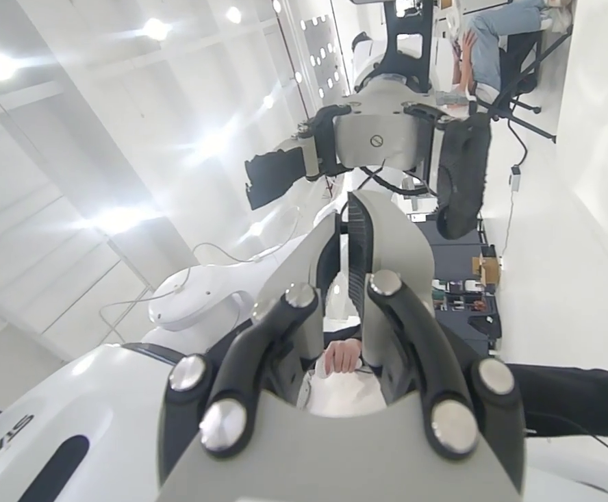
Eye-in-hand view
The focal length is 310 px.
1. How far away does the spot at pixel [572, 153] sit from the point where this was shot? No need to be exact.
30 cm, roughly.
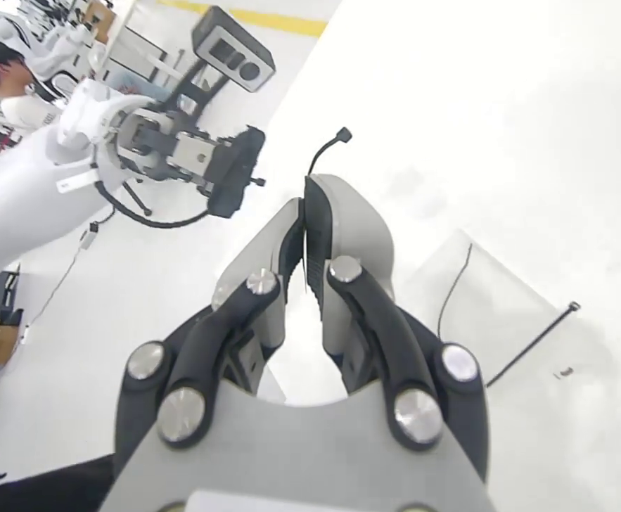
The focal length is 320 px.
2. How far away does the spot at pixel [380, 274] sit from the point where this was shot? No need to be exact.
10 cm, roughly.
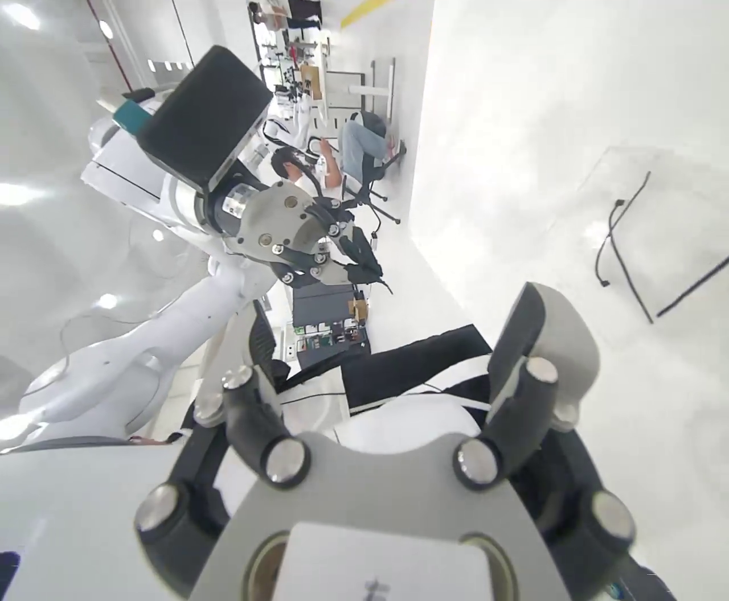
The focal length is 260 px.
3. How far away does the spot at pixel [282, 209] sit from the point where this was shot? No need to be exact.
21 cm, roughly.
